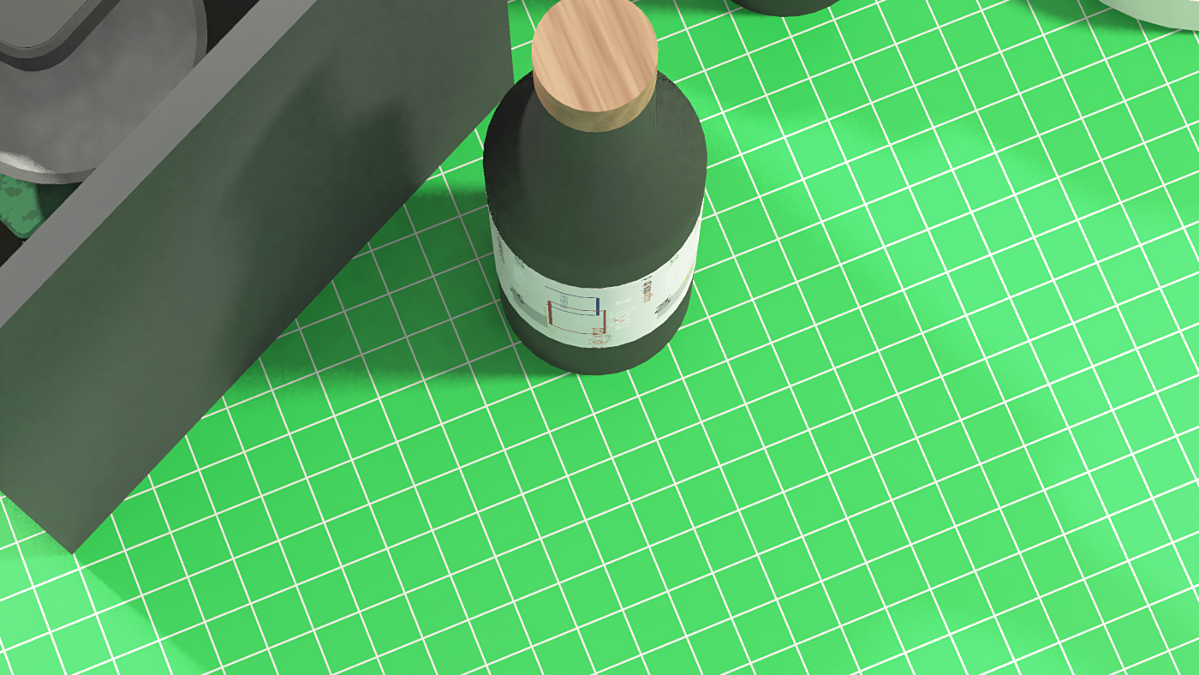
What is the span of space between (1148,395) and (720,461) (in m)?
0.133

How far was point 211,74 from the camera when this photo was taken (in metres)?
0.740

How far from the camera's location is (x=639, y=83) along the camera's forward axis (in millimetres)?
728

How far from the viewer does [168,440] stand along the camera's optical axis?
93.3 centimetres

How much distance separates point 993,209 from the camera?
3.152 feet

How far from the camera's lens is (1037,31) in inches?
38.33

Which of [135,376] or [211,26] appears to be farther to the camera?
[211,26]

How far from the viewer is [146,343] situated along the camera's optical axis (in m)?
0.837

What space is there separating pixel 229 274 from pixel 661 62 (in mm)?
182

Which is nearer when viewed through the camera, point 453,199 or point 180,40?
point 180,40

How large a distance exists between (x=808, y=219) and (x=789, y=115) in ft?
0.113

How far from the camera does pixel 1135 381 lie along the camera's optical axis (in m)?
0.949

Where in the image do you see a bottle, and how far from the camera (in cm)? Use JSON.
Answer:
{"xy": [595, 192], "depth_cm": 78.5}

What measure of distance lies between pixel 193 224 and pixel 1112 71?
1.063ft

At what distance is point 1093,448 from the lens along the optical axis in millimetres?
944

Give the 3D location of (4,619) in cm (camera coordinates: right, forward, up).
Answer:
(-18.0, 93.3, -8.5)

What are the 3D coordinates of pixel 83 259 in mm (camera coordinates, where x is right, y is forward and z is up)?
(-124, 741, 19)

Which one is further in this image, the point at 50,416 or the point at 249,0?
the point at 249,0
